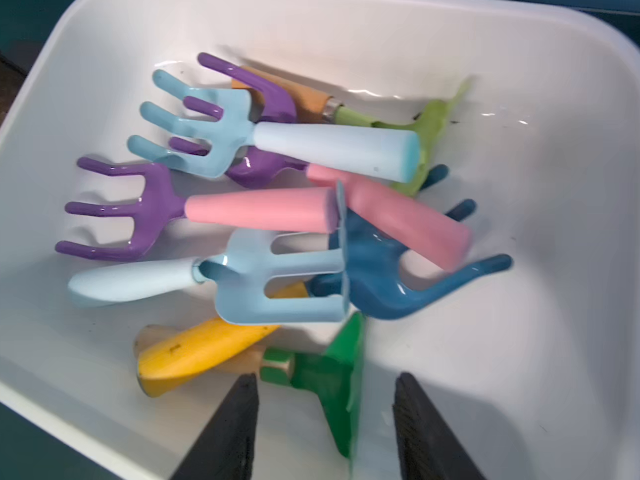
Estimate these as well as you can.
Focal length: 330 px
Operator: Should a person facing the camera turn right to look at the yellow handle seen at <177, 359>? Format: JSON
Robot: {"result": "yes"}
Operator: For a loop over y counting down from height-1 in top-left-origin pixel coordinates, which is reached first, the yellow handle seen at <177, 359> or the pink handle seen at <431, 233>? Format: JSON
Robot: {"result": "the yellow handle"}
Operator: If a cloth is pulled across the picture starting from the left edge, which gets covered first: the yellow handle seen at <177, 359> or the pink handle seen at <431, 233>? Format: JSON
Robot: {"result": "the yellow handle"}
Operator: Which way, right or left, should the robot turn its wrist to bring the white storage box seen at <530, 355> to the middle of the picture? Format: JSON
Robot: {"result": "right"}
